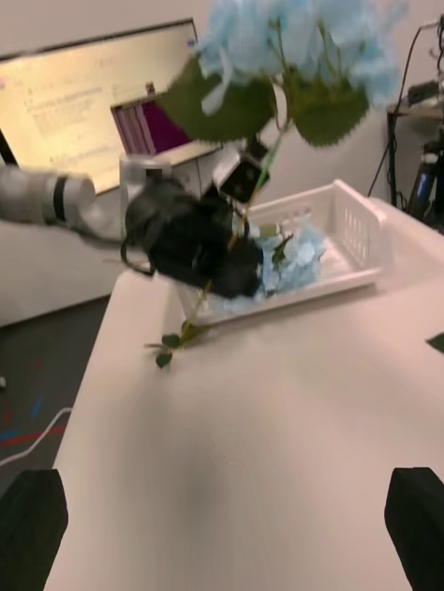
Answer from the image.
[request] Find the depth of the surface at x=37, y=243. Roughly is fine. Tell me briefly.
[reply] About 2440 mm.
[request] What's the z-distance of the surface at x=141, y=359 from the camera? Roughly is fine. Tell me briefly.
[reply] It's about 655 mm away.
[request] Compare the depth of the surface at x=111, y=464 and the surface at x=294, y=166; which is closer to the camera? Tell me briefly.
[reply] The surface at x=111, y=464.
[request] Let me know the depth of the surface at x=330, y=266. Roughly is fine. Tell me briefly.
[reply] 731 mm from the camera.
